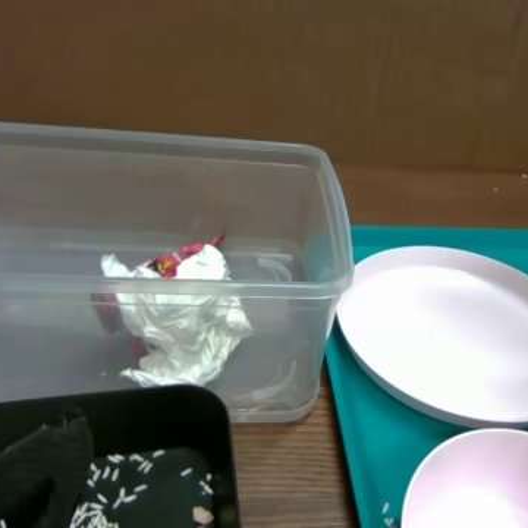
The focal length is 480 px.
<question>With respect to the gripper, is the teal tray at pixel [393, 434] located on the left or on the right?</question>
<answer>Confirmed: right.</answer>
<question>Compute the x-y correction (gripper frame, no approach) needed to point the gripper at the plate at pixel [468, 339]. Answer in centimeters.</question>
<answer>It's 11.0 centimeters right and 13.3 centimeters down in the gripper's frame.</answer>
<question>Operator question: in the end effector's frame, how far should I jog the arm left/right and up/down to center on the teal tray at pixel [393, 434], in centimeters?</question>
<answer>Go 4.4 centimeters right and 14.4 centimeters down.</answer>
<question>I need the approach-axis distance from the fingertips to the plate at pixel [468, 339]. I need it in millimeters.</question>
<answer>I'd say 224 millimeters.</answer>
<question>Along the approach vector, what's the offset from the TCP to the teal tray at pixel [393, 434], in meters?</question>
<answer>0.141 meters in the pointing direction.</answer>
